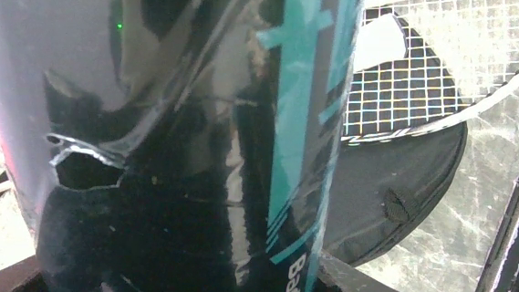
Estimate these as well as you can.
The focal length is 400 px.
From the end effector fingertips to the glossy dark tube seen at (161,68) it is 103 millimeters.
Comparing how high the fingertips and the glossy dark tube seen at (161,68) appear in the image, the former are lower.
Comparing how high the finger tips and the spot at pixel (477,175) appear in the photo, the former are lower.
